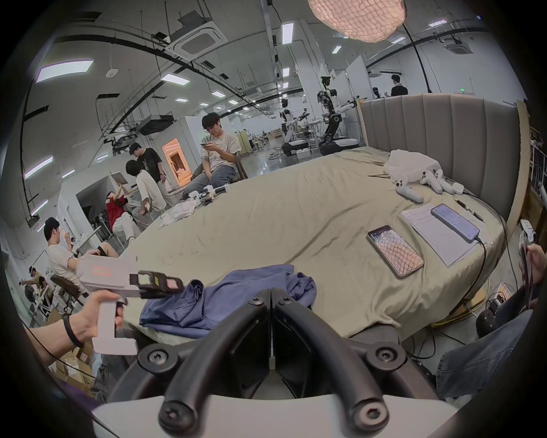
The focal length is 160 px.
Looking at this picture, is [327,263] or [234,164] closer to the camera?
[327,263]

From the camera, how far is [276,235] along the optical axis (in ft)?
1.578

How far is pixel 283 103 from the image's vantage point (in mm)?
3580

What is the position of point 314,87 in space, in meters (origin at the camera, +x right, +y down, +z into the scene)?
(1.425, -4.625, 4.338)

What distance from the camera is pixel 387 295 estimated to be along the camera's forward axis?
21.7cm

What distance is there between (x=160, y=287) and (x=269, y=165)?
4081 mm

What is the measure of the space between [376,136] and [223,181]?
1307 millimetres

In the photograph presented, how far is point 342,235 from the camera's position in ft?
1.293

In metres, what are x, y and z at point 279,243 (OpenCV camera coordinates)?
(0.016, 0.067, 0.447)

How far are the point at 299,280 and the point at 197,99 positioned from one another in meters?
8.752

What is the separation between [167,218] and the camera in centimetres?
102.3

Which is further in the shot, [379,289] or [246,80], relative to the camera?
[246,80]

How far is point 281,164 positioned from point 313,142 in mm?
1304

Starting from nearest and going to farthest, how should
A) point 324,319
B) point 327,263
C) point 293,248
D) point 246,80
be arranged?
point 324,319, point 327,263, point 293,248, point 246,80

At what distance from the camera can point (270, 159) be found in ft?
15.014

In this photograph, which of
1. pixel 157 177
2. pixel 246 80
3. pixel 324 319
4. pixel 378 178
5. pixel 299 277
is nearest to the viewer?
pixel 324 319

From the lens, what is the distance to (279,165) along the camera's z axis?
11.881 ft

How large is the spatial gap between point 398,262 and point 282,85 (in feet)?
26.752

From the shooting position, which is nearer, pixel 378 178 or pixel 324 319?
pixel 324 319

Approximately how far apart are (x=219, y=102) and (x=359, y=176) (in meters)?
8.395

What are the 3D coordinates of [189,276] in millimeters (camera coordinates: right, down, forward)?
(-255, 173, 431)

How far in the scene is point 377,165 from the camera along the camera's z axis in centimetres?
69.7

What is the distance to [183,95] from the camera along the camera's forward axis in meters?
5.312
